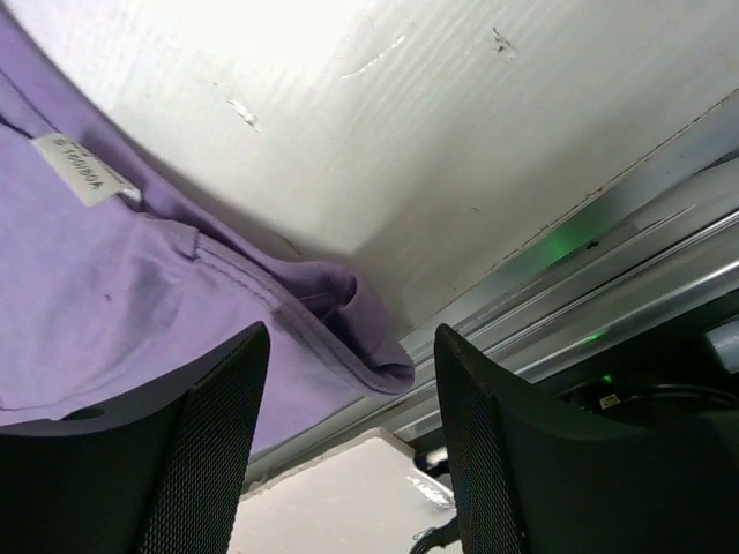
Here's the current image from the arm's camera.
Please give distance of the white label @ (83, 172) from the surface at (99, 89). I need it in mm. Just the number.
25
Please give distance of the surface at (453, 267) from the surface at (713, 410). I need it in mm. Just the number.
89
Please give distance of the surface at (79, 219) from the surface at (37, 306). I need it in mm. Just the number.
61
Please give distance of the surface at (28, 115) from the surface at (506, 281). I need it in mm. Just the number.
163
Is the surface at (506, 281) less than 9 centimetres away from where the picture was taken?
no
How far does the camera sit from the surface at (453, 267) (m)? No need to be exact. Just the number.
0.16
